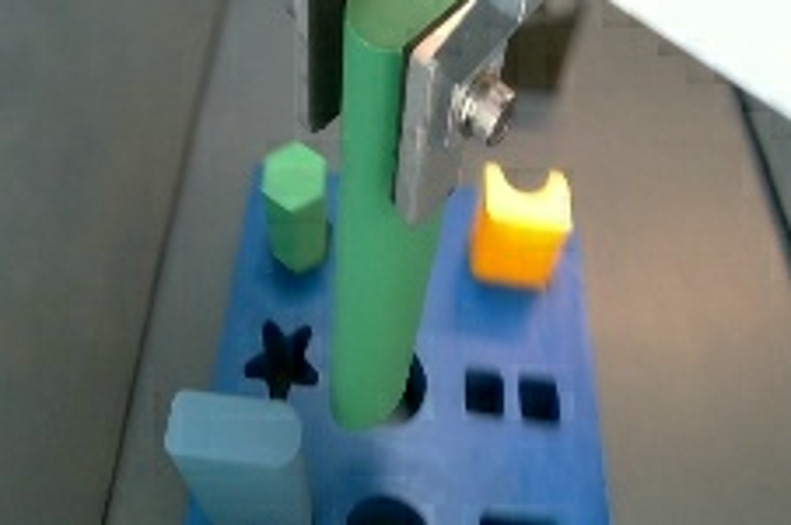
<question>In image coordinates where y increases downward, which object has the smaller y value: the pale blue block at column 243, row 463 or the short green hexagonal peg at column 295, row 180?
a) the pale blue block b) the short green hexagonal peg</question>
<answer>b) the short green hexagonal peg</answer>
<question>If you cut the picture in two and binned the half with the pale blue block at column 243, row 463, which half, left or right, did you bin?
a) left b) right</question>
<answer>a) left</answer>
